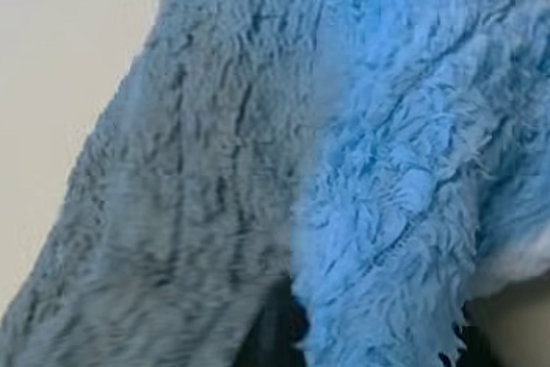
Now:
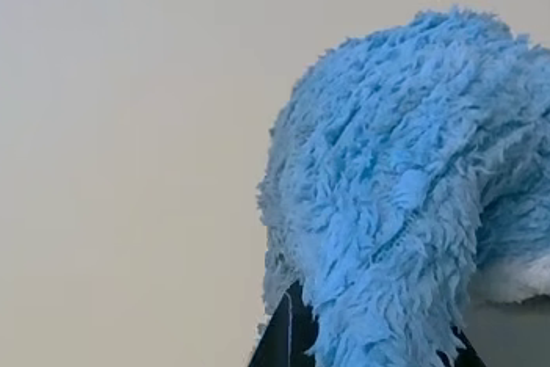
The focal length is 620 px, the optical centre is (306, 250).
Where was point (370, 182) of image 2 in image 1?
moved
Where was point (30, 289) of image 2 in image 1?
out of view
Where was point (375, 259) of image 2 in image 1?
moved
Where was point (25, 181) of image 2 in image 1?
out of view
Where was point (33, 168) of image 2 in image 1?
out of view
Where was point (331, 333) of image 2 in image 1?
moved
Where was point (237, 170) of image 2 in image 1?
out of view
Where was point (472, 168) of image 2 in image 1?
moved
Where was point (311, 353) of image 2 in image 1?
on the gripper
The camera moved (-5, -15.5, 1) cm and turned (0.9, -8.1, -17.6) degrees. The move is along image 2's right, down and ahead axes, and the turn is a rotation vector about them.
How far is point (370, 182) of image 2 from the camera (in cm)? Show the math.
Same point in image 1: it moved, so can't triangulate
Depth by eye ≈ 9.7 cm
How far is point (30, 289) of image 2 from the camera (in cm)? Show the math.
Same point in image 1: out of view, so can't triangulate
Depth by eye ≈ 23.3 cm
